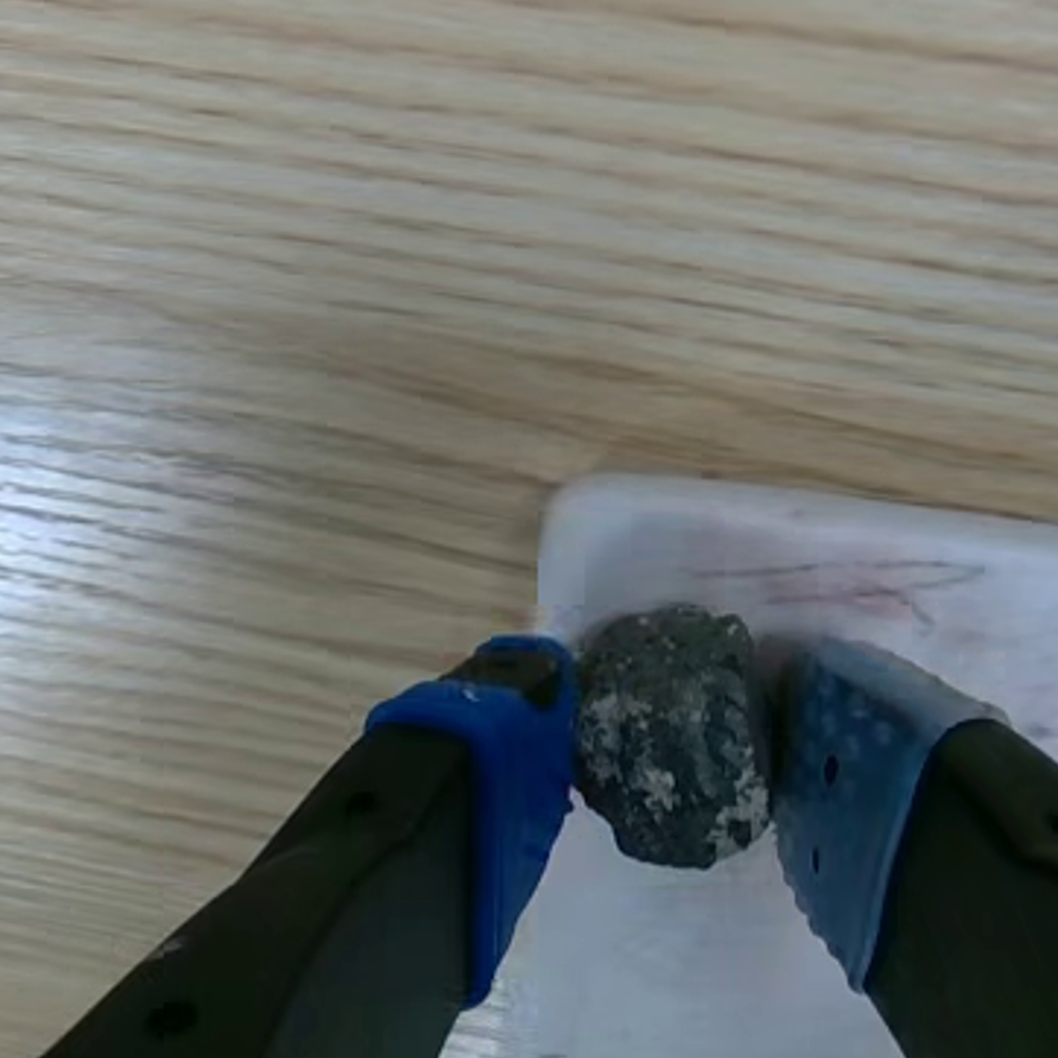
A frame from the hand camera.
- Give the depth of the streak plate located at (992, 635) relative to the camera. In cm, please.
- 11.9 cm
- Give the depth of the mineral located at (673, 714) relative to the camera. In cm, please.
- 12.7 cm
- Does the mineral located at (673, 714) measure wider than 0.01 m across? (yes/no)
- yes
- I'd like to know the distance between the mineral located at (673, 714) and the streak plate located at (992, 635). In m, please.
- 0.034 m
